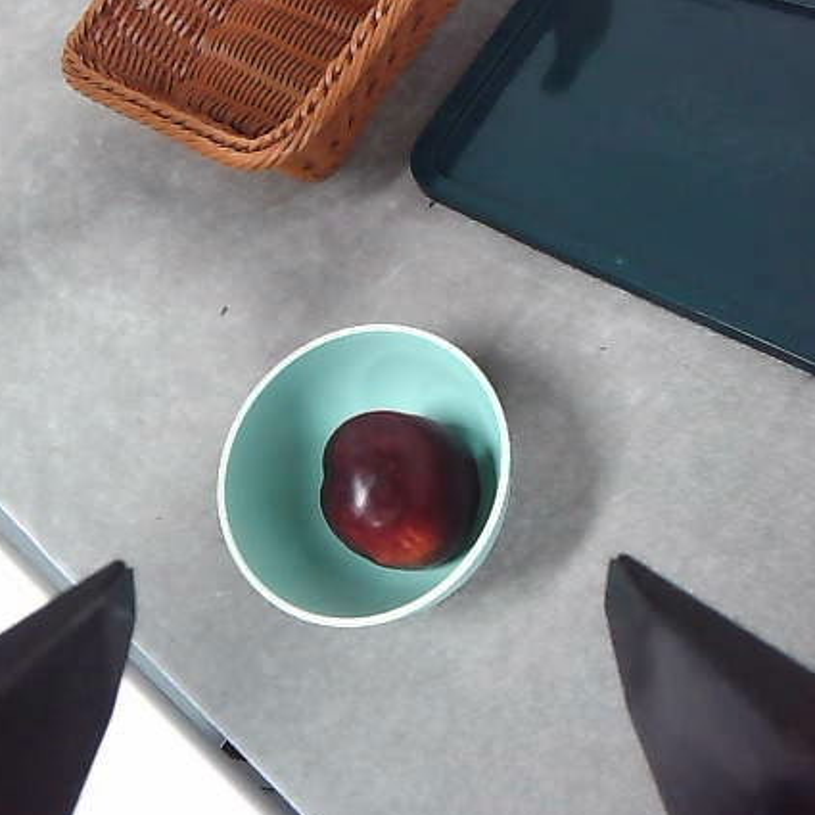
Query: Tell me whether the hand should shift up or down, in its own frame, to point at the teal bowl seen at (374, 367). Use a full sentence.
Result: In the end effector's frame, pointing straight at the teal bowl seen at (374, 367) requires the gripper to move down.
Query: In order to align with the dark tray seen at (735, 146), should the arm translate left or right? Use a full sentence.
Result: For alignment with the dark tray, the direction of travel is right.
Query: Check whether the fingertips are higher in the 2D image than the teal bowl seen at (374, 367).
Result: No.
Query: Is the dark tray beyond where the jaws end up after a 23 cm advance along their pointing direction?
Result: Yes.
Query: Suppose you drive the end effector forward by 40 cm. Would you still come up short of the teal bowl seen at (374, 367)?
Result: No.
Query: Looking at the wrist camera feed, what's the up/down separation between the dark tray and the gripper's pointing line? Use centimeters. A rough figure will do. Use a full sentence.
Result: The vertical component of the dark tray's offset from the gripper axis, in the wrist image, is 3 cm up.
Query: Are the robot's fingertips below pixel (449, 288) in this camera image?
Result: Yes.
